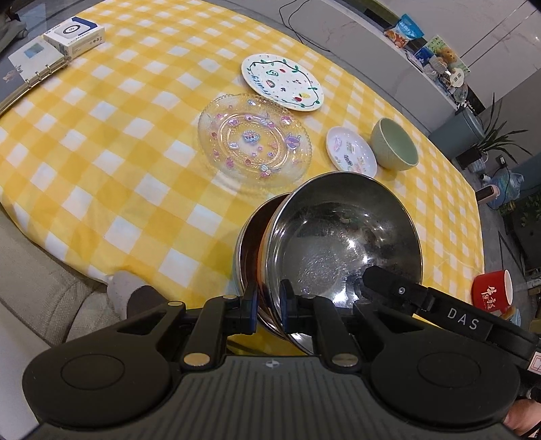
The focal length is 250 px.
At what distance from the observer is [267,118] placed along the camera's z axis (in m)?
0.32

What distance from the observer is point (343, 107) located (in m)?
0.41

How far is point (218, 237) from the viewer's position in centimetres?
24.5

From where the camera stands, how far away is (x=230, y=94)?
299 mm

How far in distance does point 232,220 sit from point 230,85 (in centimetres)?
21.3

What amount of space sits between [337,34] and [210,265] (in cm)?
167.9

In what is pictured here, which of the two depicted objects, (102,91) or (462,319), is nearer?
(462,319)

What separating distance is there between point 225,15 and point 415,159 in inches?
19.60

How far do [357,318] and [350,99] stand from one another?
0.47m

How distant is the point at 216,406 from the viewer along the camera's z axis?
1.70 inches

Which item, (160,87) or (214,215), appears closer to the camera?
(214,215)

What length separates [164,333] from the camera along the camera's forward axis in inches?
2.72

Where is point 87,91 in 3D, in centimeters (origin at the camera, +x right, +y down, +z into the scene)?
(-24.3, -17.9, 23.1)

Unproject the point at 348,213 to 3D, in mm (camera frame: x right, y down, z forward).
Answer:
(63, -11, 194)

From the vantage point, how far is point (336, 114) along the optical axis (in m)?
0.40

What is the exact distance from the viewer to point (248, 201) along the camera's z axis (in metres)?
0.27

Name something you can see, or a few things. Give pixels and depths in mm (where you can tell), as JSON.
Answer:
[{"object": "clear glass plate", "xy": [254, 142]}, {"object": "small white saucer", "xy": [351, 152], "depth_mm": 369}, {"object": "white painted plate", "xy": [282, 83], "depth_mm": 363}, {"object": "ring binder", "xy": [30, 70]}, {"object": "red mug", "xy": [492, 292]}, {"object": "green bowl", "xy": [395, 144]}]

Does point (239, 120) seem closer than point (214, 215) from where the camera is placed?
No
